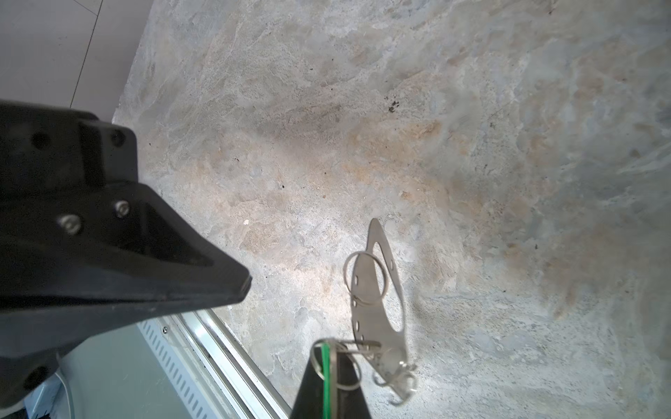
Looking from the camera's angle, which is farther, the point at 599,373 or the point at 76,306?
the point at 599,373

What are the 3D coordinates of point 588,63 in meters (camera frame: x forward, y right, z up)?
(0.178, 0.199, 0.115)

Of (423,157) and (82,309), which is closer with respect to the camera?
(82,309)

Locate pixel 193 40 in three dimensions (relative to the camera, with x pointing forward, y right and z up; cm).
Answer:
(38.2, -21.1, 28.3)

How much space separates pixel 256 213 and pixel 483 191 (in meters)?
0.251

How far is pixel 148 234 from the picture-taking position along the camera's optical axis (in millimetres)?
114

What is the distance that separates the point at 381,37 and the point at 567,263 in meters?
0.255

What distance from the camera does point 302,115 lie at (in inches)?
11.23

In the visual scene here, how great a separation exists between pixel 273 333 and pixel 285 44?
34.1cm

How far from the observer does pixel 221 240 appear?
1.098 feet

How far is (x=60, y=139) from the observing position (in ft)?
0.306

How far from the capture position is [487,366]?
0.196 m

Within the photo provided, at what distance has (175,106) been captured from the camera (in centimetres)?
39.5

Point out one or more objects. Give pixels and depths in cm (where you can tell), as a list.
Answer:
- plate [364,308]
- tag [326,363]: 7.8 cm

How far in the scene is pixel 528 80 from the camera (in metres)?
0.193

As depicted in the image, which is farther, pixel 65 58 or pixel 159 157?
pixel 65 58

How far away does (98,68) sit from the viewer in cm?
47.1

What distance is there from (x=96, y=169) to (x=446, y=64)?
0.271 meters
